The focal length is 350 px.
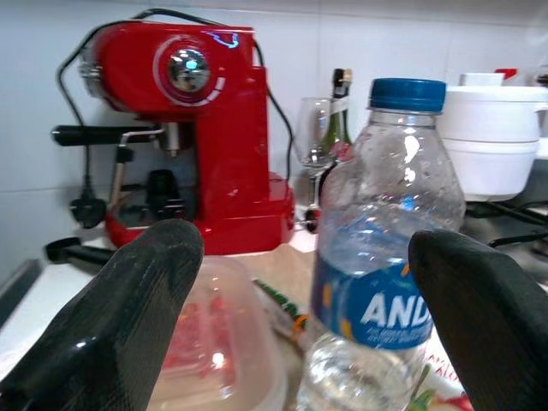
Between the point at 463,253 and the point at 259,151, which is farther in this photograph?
the point at 259,151

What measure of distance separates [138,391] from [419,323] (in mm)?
124

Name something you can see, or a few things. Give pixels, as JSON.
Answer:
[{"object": "water bottle", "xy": [384, 256]}]

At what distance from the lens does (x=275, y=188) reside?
1.788ft

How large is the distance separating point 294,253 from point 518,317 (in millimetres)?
405

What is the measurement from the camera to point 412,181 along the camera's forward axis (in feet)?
0.47

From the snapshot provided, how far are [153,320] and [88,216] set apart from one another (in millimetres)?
455

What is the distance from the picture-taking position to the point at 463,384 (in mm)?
77

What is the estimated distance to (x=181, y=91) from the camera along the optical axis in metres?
0.40

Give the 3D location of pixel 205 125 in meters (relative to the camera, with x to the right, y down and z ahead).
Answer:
(-0.085, -0.101, 0.427)

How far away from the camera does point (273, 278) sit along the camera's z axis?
15.98 inches

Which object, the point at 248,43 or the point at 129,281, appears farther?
the point at 248,43

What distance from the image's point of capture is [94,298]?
60 mm

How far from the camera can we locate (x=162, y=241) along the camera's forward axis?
3.03 inches

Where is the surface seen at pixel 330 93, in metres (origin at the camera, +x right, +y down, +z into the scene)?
(0.111, -0.228, 0.692)

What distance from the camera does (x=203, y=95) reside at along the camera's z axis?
408 mm

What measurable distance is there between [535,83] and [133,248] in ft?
2.91

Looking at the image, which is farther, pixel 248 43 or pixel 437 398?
pixel 248 43
